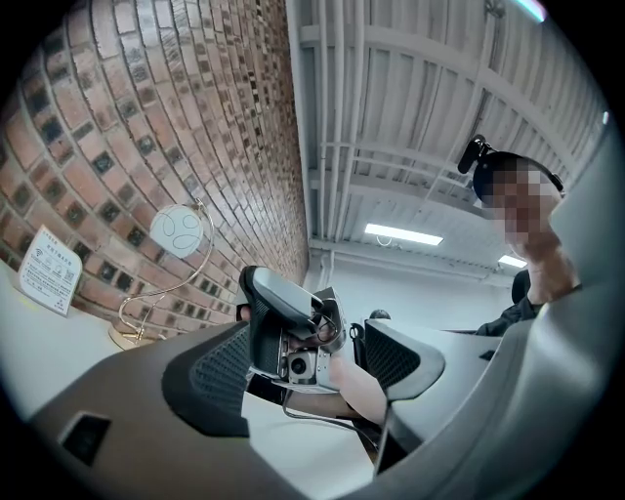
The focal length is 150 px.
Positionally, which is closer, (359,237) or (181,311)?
(181,311)

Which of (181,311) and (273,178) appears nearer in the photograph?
(181,311)

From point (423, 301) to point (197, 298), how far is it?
13.330 feet

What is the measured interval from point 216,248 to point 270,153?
2.223ft

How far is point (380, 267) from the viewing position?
10.497ft

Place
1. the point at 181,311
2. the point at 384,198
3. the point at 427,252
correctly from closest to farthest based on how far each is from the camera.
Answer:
the point at 181,311, the point at 384,198, the point at 427,252

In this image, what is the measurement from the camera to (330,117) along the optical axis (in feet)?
3.764

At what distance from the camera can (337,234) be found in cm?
265.1

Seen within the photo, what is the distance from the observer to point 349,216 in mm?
2793

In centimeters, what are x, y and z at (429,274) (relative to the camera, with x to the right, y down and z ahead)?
(297.0, 70.8, 300.4)

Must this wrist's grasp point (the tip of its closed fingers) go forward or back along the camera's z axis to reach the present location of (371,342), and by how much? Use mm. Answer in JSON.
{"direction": "back", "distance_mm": 34}

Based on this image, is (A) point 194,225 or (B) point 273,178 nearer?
(A) point 194,225

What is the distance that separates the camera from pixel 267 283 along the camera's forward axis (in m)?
0.131

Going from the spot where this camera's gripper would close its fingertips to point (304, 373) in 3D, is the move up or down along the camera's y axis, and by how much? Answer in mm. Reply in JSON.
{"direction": "down", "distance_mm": 80}

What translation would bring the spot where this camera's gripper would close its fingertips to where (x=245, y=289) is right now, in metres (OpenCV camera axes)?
(-0.068, -0.012, 0.022)

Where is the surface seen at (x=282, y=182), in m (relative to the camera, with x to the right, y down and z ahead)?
(-0.213, -0.527, 1.141)

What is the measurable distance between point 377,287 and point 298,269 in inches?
76.39

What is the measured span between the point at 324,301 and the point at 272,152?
100.8cm

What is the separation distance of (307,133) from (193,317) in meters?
2.221

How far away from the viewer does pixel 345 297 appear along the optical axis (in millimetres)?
2998

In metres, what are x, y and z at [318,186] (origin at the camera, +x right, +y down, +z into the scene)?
(0.147, -0.880, 2.050)

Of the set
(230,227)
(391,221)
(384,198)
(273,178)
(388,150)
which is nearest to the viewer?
(230,227)

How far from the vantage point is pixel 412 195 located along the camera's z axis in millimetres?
1780

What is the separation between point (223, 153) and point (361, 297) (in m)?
3.259

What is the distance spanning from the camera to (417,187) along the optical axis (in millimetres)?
1846

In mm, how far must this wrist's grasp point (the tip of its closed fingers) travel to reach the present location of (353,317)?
3143

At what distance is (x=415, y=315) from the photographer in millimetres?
2688
